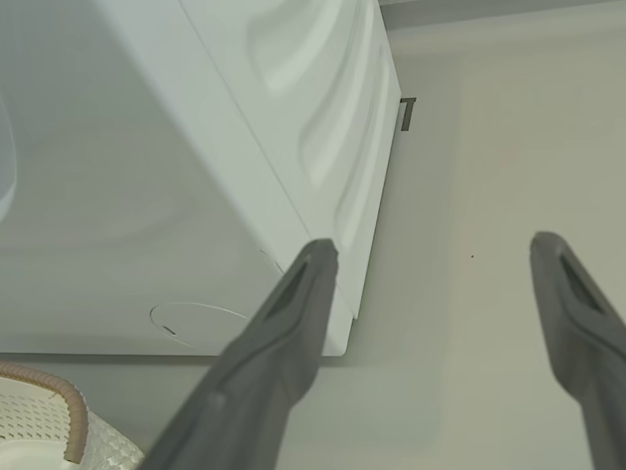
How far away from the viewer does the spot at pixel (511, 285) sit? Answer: 47.7 centimeters.
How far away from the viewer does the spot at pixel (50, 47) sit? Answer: 25.2 centimeters.
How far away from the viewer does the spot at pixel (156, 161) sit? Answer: 30.2 centimeters.
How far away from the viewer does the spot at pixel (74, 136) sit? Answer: 30.0 centimeters.
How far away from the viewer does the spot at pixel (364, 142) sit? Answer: 54.2 centimeters.
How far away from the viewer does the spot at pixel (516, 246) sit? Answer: 50.0 centimeters.
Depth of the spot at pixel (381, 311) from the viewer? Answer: 52.1 centimeters.
